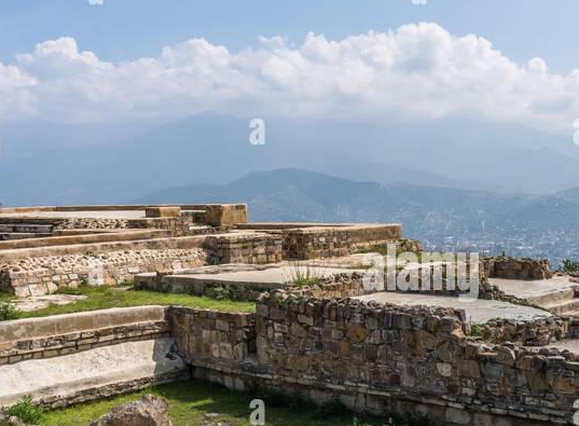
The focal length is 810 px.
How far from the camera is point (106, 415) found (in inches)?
420

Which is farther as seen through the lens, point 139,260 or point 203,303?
point 139,260

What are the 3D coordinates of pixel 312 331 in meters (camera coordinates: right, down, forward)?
(0.40, 2.07, 14.07)

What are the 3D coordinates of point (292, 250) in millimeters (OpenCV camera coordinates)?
(135, 1168, 24877)

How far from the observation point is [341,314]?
13.7m

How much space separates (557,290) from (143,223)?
1438 cm

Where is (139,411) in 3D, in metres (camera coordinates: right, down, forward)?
(-1.93, 2.59, 10.70)

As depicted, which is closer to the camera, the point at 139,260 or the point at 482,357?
the point at 482,357

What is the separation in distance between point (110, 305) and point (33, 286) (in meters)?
2.57

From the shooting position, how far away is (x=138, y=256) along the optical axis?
2182 cm

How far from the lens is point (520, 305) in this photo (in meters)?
15.8

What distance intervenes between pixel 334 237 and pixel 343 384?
12.2 metres

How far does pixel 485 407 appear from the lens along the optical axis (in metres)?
11.3

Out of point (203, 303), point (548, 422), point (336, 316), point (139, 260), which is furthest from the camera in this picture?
point (139, 260)

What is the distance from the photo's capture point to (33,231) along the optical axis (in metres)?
26.7

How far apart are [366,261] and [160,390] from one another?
33.2 feet

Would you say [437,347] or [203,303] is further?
[203,303]

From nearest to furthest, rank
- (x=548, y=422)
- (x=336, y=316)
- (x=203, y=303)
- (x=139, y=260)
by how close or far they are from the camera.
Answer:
(x=548, y=422)
(x=336, y=316)
(x=203, y=303)
(x=139, y=260)

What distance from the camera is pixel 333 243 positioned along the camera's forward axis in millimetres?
25433

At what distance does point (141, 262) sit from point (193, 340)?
598 cm

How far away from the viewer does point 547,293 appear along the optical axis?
57.2ft

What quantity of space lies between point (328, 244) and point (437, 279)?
6.88m

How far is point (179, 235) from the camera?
25168 mm
